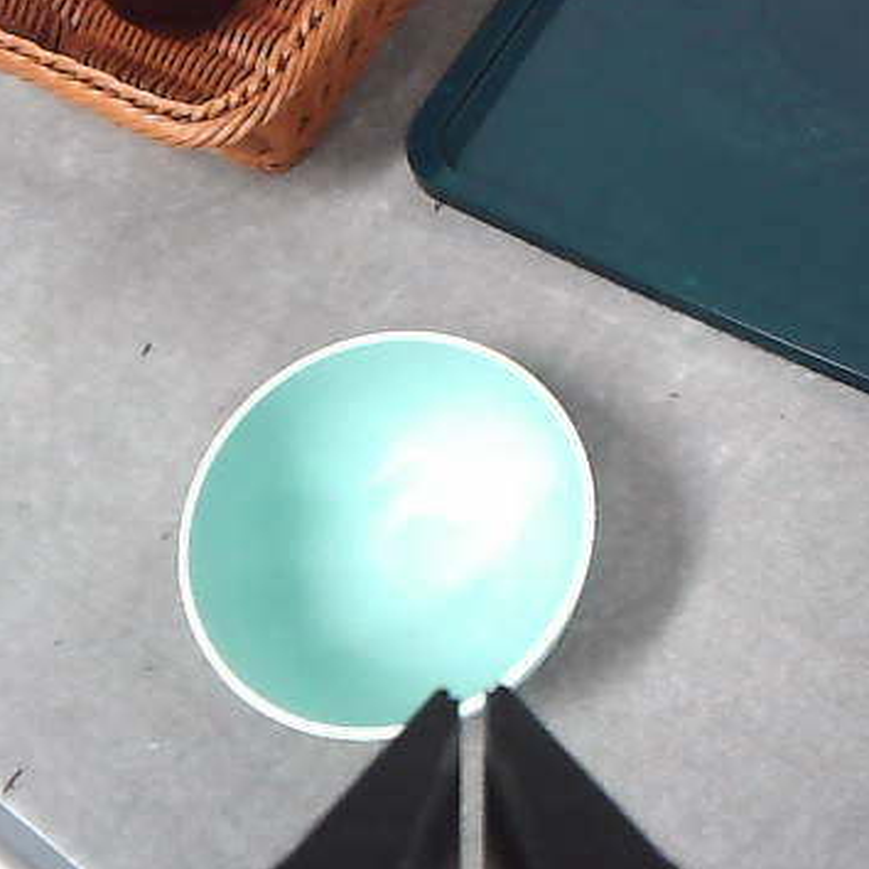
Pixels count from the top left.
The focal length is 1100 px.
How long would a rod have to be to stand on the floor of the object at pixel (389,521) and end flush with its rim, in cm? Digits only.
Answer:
5.5
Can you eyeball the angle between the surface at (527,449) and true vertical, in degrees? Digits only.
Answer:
26
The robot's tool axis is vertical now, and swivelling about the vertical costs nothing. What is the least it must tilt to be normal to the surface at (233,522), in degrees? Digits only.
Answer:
73
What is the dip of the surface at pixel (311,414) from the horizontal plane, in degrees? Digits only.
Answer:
69
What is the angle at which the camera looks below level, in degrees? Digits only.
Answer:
62
